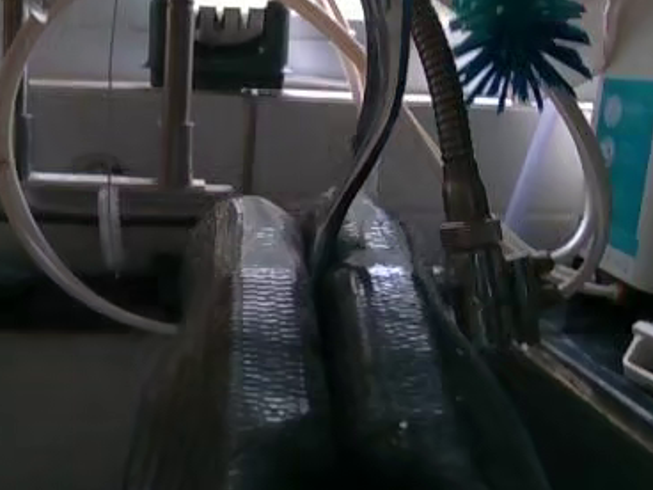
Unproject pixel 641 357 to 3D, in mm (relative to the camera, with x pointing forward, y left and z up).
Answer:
(375, -154, -55)

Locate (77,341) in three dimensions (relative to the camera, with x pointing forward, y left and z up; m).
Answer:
(0.407, 0.145, -0.056)

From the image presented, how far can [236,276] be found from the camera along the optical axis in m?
0.071

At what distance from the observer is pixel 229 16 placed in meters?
0.447

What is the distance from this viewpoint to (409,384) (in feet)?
0.207

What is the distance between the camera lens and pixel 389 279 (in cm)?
7.3

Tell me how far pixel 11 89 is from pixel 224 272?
0.350m

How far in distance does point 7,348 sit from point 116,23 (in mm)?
211

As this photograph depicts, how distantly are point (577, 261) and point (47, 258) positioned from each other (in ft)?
0.908

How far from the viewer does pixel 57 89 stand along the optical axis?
426 millimetres

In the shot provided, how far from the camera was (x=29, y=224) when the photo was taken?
37.4cm

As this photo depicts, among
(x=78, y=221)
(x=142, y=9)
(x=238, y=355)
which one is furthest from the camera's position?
(x=142, y=9)

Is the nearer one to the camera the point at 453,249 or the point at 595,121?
the point at 453,249

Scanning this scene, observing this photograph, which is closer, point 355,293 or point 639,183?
point 355,293

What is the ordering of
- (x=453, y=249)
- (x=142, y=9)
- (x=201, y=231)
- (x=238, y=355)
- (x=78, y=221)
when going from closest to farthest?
(x=238, y=355) < (x=201, y=231) < (x=453, y=249) < (x=78, y=221) < (x=142, y=9)

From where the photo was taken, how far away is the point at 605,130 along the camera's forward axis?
45.2 centimetres

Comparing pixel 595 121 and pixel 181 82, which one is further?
pixel 595 121

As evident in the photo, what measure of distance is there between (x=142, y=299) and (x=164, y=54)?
152mm

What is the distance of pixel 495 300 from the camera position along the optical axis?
0.297 metres

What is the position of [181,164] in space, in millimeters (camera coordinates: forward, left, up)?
(413, 85, 48)

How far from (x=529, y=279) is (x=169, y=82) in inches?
8.83

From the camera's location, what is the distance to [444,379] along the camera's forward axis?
0.211 feet

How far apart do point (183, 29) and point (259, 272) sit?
355mm
